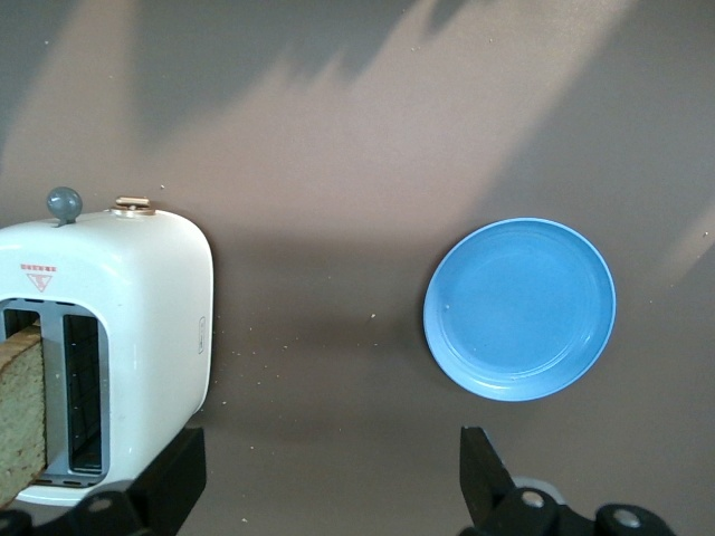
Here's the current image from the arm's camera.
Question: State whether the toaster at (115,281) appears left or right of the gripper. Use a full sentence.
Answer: Relative to the end effector, the toaster at (115,281) falls on the left.

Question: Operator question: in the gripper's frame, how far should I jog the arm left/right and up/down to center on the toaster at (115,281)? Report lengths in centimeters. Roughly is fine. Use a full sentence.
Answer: To center the toaster at (115,281) on the tool axis, the gripper moves 16 centimeters left and 4 centimeters up.

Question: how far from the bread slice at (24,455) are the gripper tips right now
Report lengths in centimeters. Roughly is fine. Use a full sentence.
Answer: The distance separating the bread slice at (24,455) from the fingertips is 28 centimeters.

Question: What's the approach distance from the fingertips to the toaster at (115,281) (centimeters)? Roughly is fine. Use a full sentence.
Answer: The gripper's remaining advance to be level with the toaster at (115,281) is 14 centimeters.

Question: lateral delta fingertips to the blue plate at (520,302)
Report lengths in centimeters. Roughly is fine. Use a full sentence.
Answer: The left/right gap between the gripper fingers and the blue plate at (520,302) measures 18 centimeters right.

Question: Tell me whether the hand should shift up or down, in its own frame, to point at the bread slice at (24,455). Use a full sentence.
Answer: For pointing at the bread slice at (24,455), the required vertical shift in the gripper frame is down.

